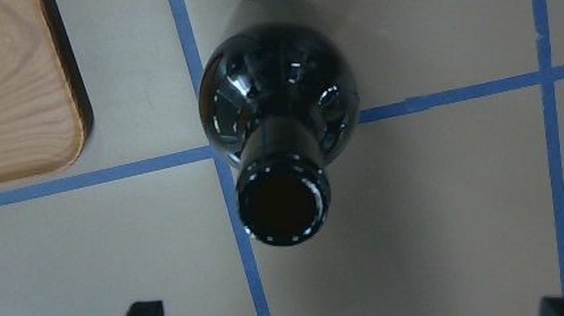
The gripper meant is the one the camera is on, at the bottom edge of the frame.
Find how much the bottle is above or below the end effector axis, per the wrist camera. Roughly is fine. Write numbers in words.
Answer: two inches up
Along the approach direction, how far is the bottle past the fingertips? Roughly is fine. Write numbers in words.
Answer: four inches
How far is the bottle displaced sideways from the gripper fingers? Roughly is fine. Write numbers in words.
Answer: one inch to the left
